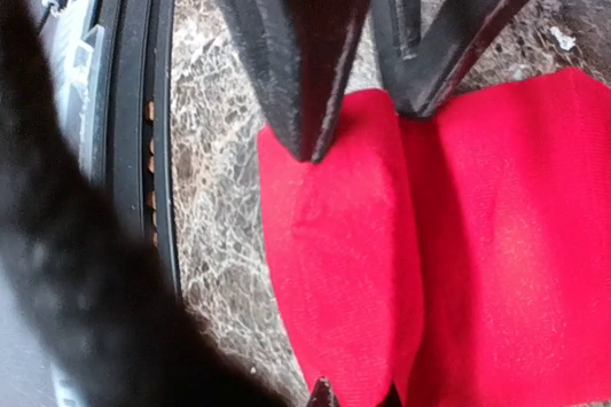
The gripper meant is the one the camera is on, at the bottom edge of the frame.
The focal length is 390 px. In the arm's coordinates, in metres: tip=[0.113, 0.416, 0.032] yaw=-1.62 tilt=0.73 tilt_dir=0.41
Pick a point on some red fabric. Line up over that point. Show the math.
Red fabric: pixel (480, 258)
Where the gripper would land: (355, 396)
Offset right in the picture: about 0.025 m
Offset up in the picture: about 0.029 m
Picture right, in the arm's axes = (cos(yaw), sin(yaw)) = (cos(-1.62), sin(-1.62)) = (-0.049, -0.999)
Picture up, in the arm's axes = (-sin(yaw), cos(yaw)) = (0.999, -0.049)
Move = offset right * picture right + offset up * picture up = 0.025 * (-0.049, -0.999) + 0.029 * (0.999, -0.049) = (0.028, -0.026) m
Target = tip + move = (0.113, 0.416) + (0.028, -0.026) = (0.141, 0.390) m
Distance to move = sqrt(0.028^2 + (-0.026)^2) = 0.038 m
Lined up before moving (within 0.02 m)? 0.038 >= 0.02, so no
